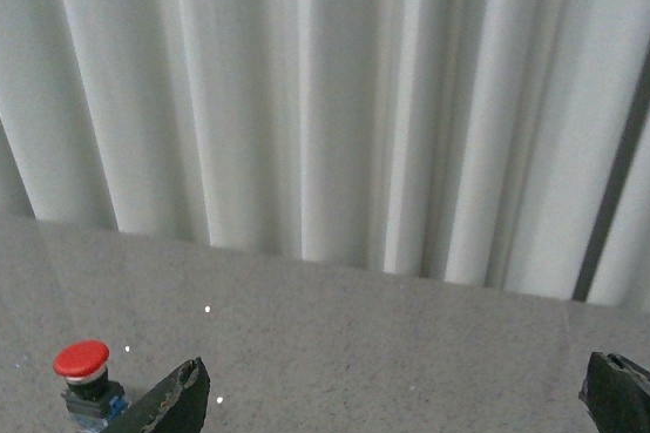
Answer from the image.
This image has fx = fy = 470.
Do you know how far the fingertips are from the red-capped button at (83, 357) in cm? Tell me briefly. Close to 33.4 centimeters.
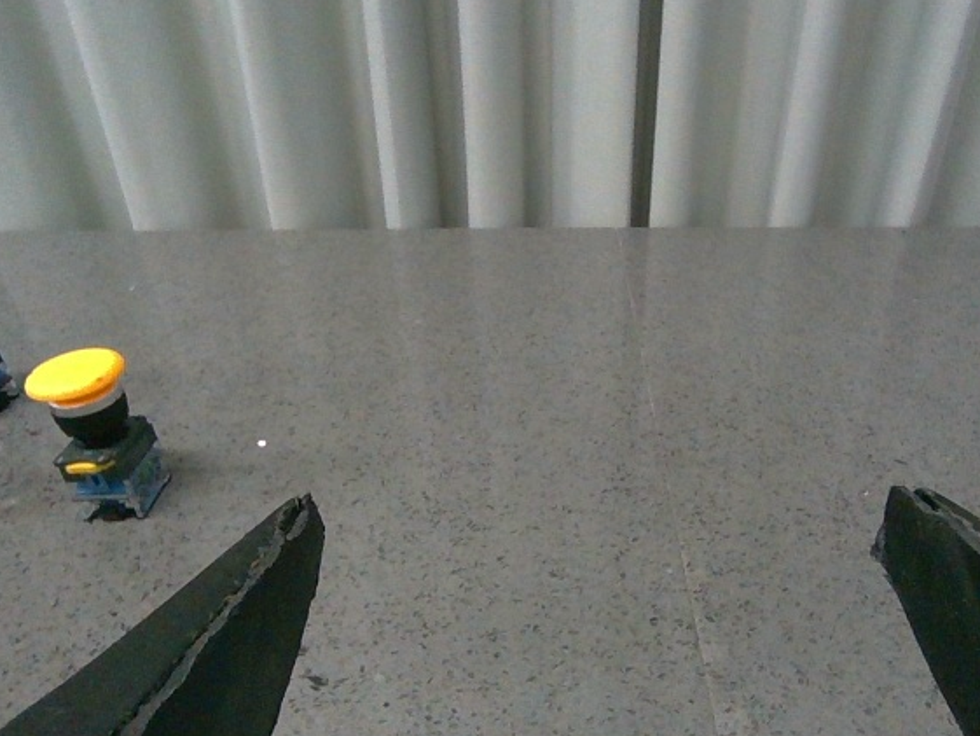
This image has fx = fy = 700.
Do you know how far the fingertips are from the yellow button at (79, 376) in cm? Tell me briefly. Close to 28.8 centimeters.
